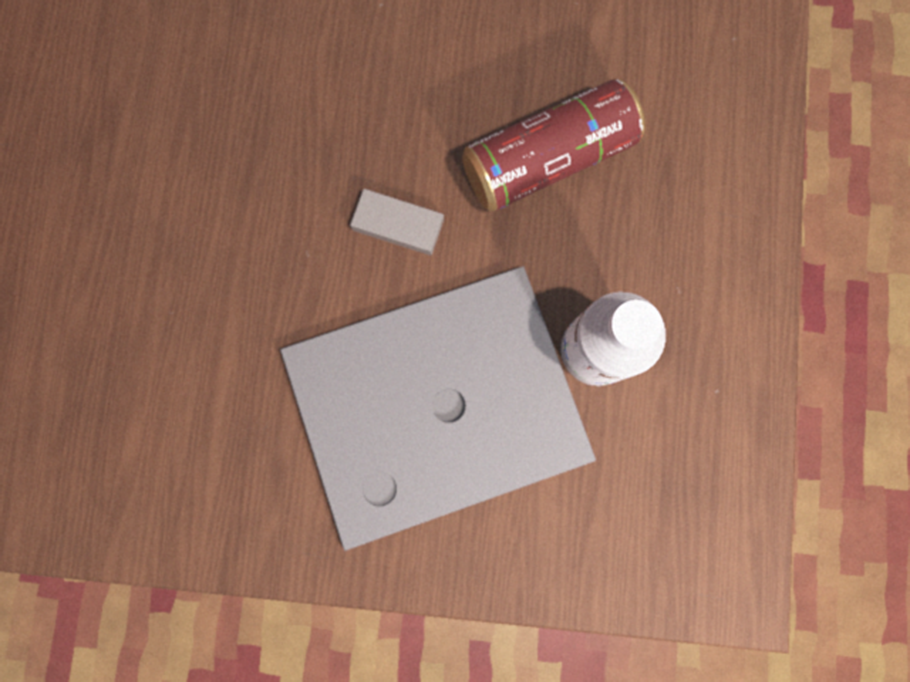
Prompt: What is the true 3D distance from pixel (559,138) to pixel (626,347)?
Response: 0.177 m

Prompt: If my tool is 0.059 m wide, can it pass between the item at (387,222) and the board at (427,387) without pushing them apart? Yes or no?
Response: No

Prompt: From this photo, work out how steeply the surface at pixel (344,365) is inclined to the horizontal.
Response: 0°

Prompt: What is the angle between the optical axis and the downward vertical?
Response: 8°

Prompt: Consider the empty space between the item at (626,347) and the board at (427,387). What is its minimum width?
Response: 0.005 m

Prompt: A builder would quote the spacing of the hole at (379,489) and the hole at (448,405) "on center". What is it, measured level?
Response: 0.080 m

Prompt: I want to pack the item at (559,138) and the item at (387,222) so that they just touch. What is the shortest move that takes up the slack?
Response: 0.031 m

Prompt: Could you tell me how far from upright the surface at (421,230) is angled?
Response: 90°

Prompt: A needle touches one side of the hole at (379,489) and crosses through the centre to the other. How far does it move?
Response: 0.026 m

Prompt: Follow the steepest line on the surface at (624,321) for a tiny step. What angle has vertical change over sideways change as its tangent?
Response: 0°

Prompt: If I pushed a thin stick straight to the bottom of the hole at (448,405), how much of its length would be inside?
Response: 0.008 m

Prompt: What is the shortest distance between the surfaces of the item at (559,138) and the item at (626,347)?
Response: 0.101 m

